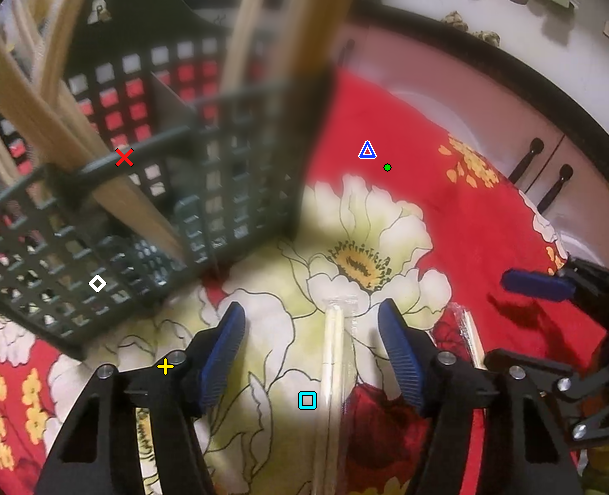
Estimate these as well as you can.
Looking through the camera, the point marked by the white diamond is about 0.09 meters away.
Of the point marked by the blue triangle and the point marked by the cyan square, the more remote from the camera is the point marked by the blue triangle.
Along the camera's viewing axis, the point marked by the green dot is 0.23 meters out.
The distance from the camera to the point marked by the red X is 0.06 meters.
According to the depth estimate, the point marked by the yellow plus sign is 0.07 meters from the camera.
